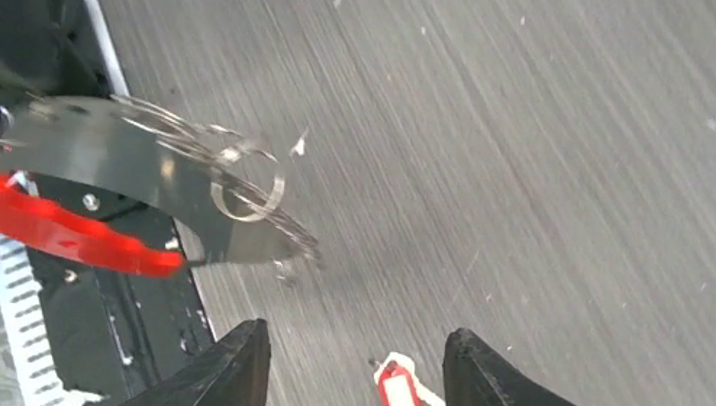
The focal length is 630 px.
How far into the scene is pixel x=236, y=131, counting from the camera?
Roughly 455 mm.
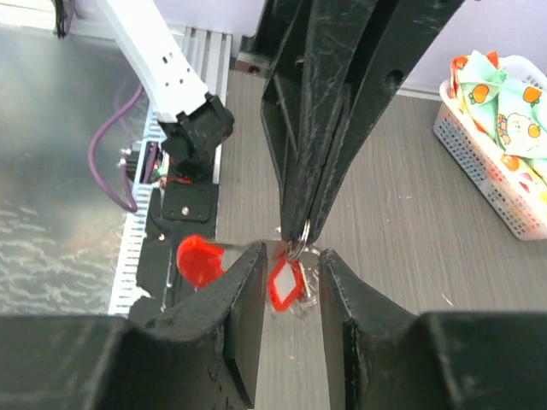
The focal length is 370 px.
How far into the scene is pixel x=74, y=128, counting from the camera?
Roughly 607 mm.
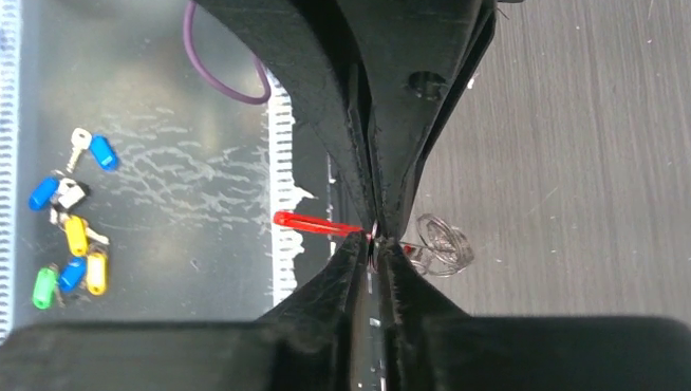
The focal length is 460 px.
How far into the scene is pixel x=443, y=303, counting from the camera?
Roughly 88 mm.
